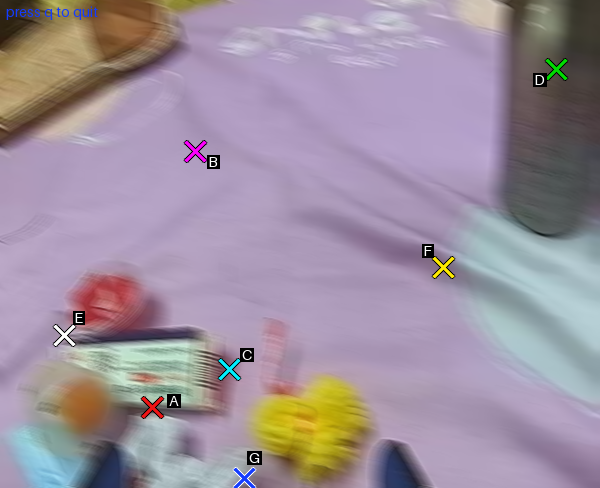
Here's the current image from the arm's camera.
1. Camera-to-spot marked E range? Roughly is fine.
By my estimate, the spot marked E is 12 inches from the camera.
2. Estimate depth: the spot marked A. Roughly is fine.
By my estimate, the spot marked A is 10 inches from the camera.
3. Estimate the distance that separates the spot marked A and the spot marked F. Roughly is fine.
Going straight from the spot marked A to the spot marked F covers 8 inches.
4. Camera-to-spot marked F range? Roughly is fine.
Along the camera's viewing axis, the spot marked F is 11 inches out.
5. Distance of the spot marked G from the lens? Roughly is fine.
The range from the camera to the spot marked G is 8 inches.
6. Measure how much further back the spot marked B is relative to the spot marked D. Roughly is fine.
Along the viewing axis, the spot marked B lies beyond the spot marked D by 9 inches.
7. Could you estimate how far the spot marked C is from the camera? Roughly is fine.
The depth at the spot marked C is 10 inches.
